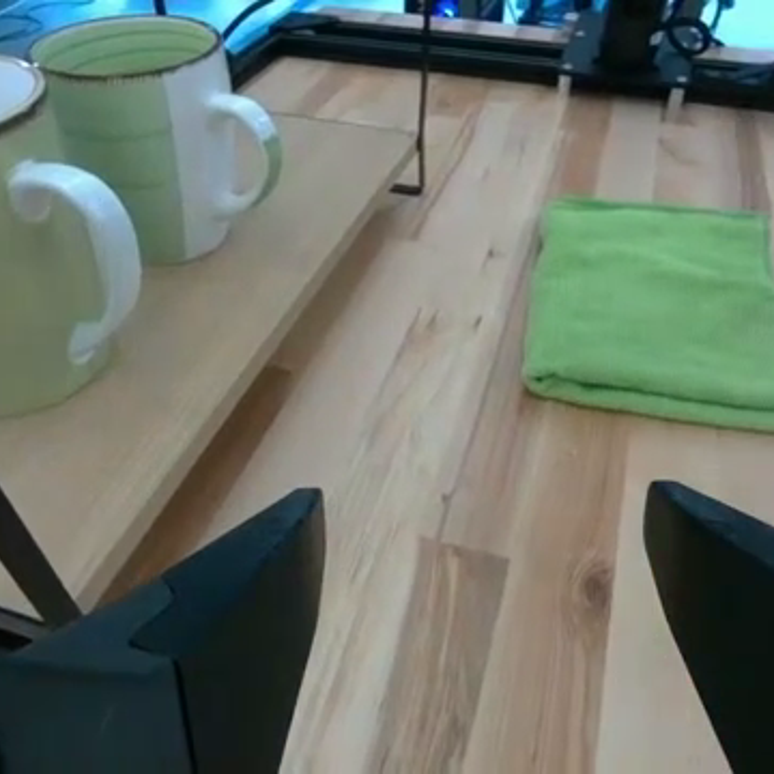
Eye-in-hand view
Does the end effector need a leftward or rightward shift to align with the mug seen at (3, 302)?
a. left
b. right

a. left

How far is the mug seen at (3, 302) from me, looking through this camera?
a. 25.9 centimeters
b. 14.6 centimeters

a. 25.9 centimeters

